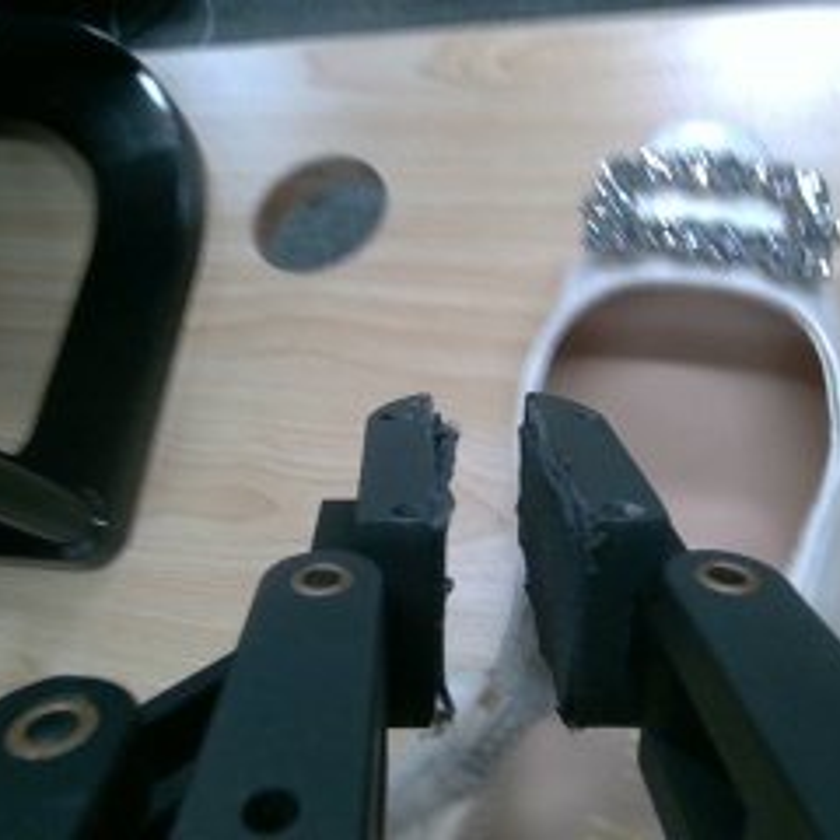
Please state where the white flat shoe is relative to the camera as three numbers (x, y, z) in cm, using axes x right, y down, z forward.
(7.5, -0.6, 20.2)
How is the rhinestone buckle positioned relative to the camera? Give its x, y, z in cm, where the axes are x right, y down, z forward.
(7.2, -5.1, 18.8)
